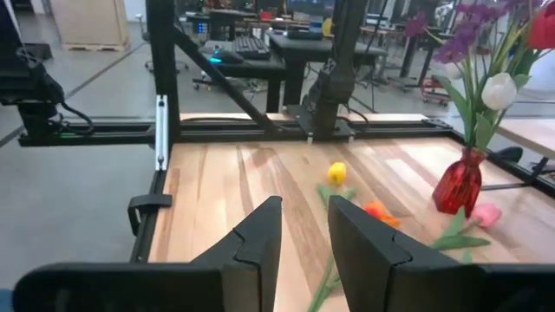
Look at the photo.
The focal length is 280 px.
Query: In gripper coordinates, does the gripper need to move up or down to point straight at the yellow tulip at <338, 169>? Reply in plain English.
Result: It's down in the gripper's frame.
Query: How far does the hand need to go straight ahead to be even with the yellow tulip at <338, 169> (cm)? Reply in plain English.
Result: 37.9 cm in the pointing direction.
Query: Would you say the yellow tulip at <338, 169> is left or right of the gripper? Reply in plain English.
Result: Pretty sure it's right.
